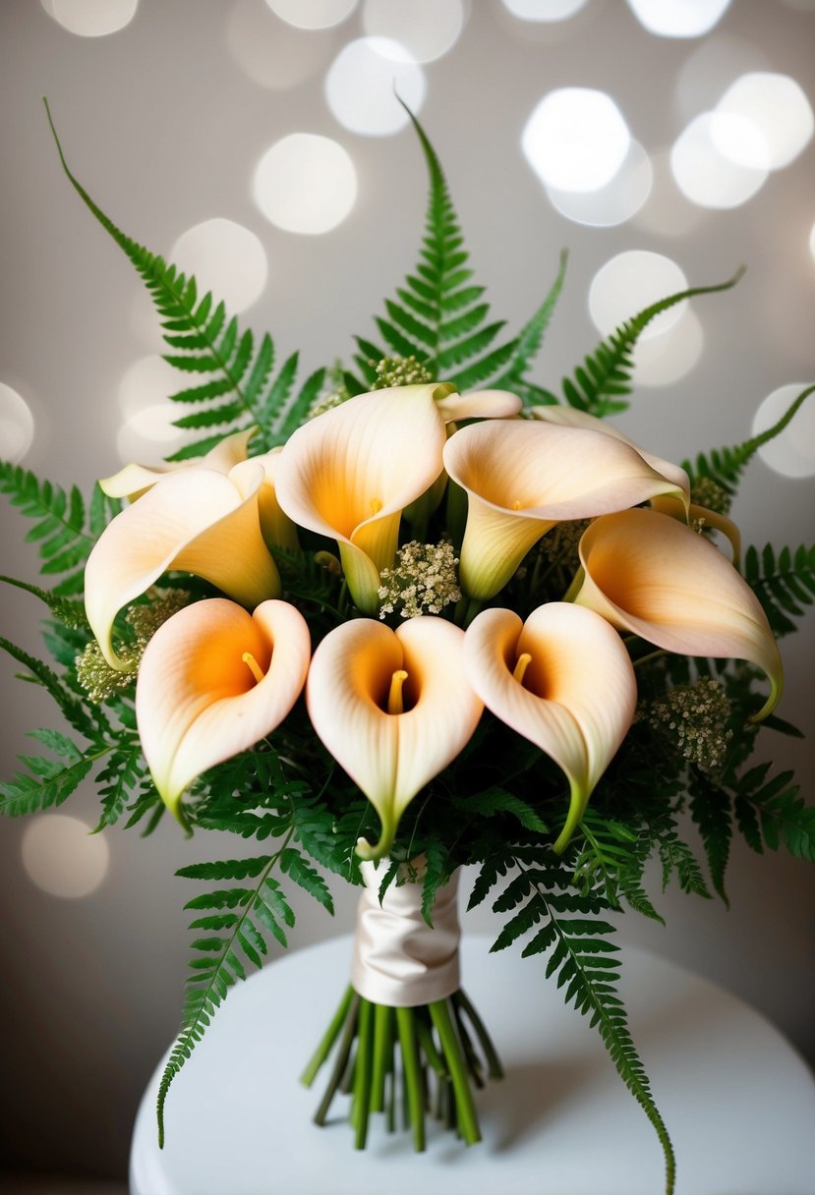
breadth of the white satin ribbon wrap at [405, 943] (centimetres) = 6.8
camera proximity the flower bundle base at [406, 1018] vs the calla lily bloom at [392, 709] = calla lily bloom
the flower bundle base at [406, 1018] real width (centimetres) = 9.5
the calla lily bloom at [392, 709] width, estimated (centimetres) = 8.4
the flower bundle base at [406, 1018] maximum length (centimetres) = 18.2
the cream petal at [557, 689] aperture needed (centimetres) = 9.2
